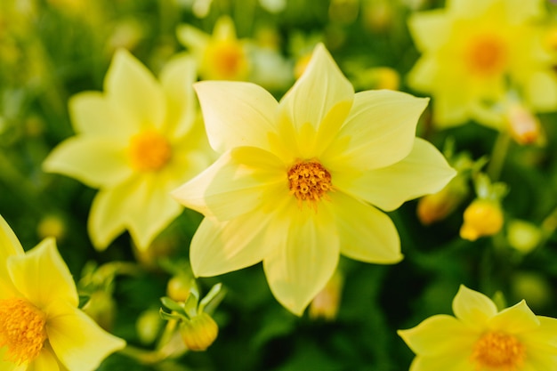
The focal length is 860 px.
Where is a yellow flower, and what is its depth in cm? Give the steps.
Location: (307, 178)
Edges: (192, 239), (427, 100)
Apparent size = √((427 - 192)² + (239 - 100)²) = 273 px
Real size ≈ 9.1 cm
Depth = focal length × real size / apparent size = 860 × 9.1 / 273 = 28.7 cm
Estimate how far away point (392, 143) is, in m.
0.28
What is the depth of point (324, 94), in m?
0.28
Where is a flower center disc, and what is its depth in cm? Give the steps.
Location: (309, 182)
Edges: (298, 162), (319, 199)
Apparent size = √((319 - 298)² + (199 - 162)²) = 43 px
Real size ≈ 1.5 cm
Depth = focal length × real size / apparent size = 860 × 1.5 / 43 = 30.0 cm
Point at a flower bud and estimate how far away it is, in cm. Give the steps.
Location: (481, 219)
Edges: (461, 237), (498, 205)
Apparent size = √((498 - 461)² + (237 - 205)²) = 49 px
Real size ≈ 1.8 cm
Depth = focal length × real size / apparent size = 860 × 1.8 / 49 = 31.6 cm
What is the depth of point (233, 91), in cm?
28.0
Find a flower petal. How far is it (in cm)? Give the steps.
Location: (399, 178)
Edges: (339, 189), (448, 165)
Apparent size = √((448 - 339)² + (189 - 165)²) = 112 px
Real size ≈ 3.7 cm
Depth = focal length × real size / apparent size = 860 × 3.7 / 112 = 28.4 cm
